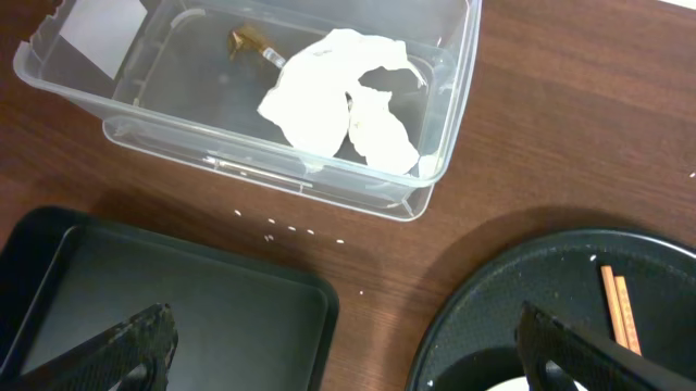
- How far forward along the gripper's pointing direction does the shallow black tray at (90, 269) sit relative to the gripper's fingertips?
- 18.2 cm
- Please say whether the shallow black tray at (90, 269) lies to the right of the robot's hand. (Y/N)
- N
